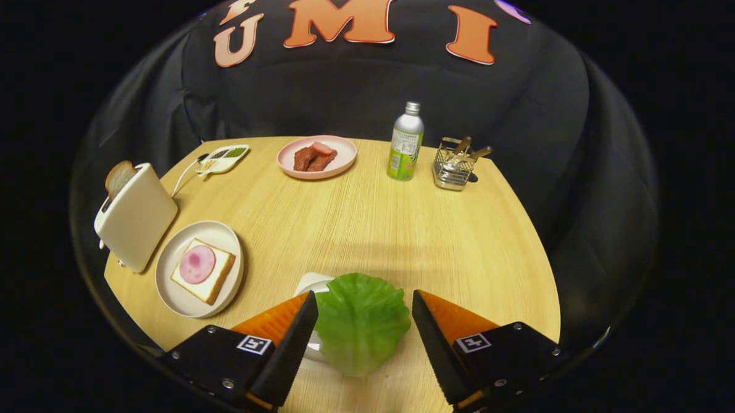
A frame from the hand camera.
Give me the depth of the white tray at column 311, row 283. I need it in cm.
24.4

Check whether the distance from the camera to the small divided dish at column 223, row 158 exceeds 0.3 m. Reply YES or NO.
YES

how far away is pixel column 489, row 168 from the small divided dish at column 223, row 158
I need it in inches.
31.3

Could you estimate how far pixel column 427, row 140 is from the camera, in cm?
64.5

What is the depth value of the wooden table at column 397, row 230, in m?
0.332

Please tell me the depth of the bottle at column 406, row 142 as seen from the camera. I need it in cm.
37.1

